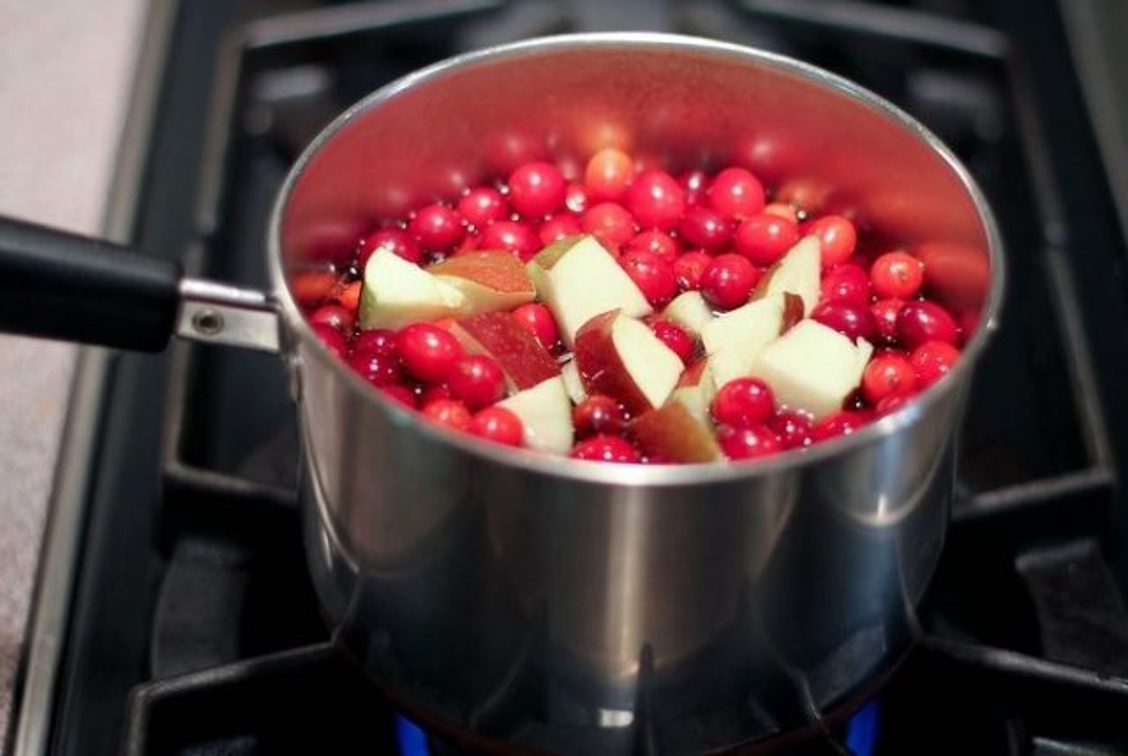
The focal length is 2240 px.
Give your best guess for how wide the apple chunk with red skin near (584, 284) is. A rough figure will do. 25 mm.
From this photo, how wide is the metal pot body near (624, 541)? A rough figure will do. 157 mm.
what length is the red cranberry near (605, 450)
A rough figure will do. 15 mm.
